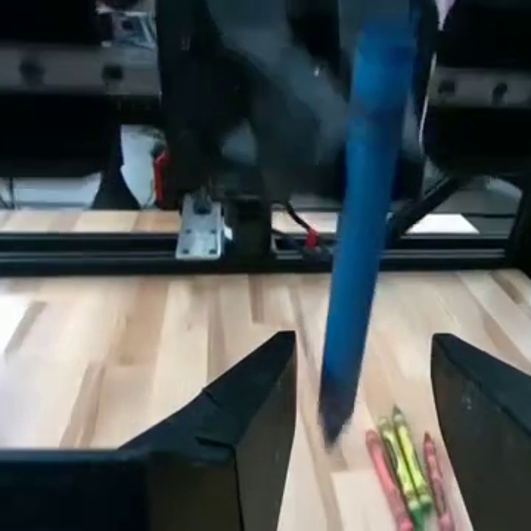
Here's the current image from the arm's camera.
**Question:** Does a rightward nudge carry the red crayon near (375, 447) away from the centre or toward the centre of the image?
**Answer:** away from the centre

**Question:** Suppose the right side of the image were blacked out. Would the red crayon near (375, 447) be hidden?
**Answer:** yes

